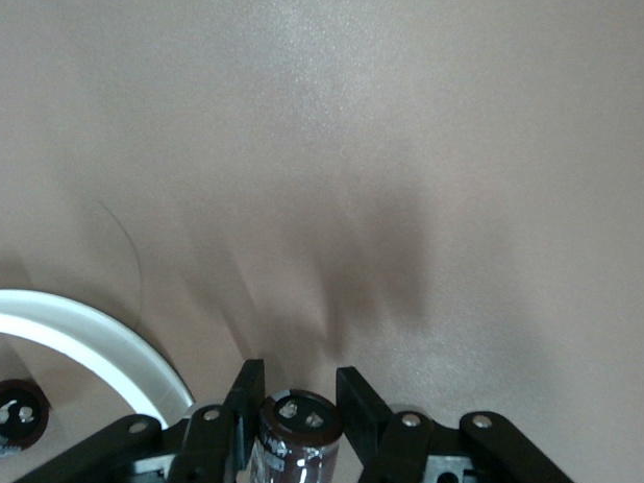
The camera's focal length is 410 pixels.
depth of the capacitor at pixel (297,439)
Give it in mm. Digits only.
121
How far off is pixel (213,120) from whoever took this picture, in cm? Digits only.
15.6
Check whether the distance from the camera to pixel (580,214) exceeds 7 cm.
yes
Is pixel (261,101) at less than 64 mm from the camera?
no
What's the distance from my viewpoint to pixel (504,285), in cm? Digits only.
15.9
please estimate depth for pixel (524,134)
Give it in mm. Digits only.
148
